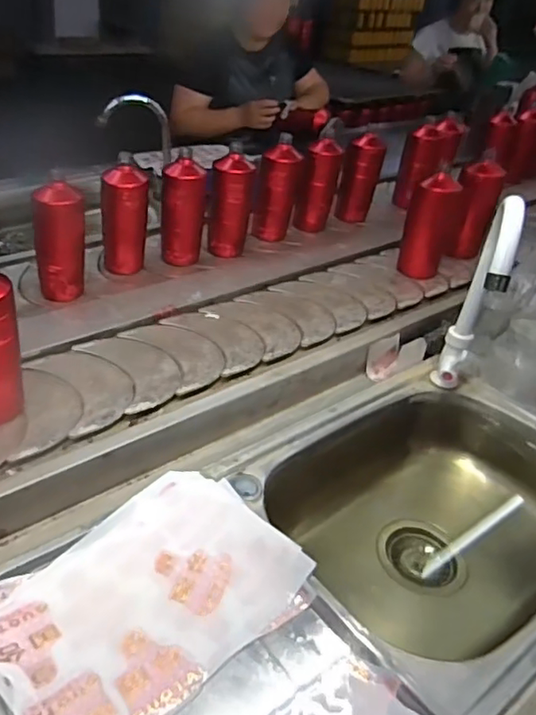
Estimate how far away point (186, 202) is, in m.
1.030
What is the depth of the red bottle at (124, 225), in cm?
102.0
